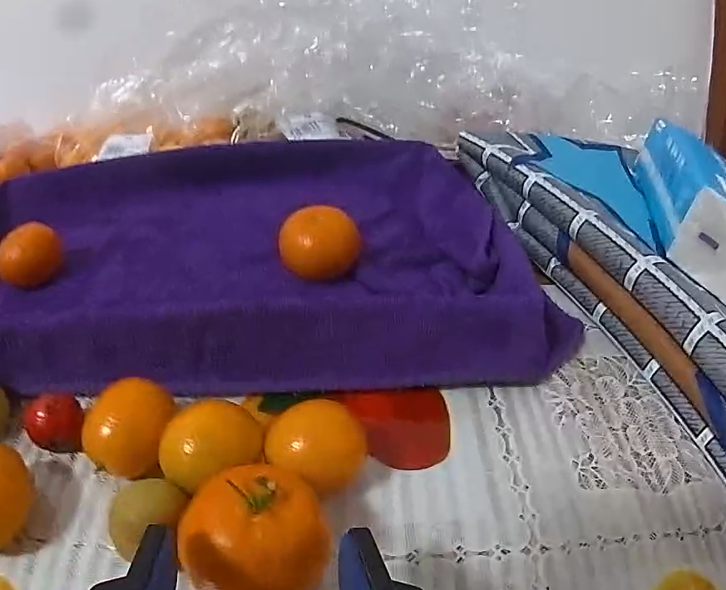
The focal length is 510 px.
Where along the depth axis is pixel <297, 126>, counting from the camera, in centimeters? 39.4 centimeters
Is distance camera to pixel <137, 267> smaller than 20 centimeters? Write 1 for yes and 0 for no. 0
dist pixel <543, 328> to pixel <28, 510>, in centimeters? 20.9 centimeters
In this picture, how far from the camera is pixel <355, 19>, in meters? 0.434 meters
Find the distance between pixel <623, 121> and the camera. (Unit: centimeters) 46.2 centimeters
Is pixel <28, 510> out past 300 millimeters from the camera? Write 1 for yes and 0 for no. 0
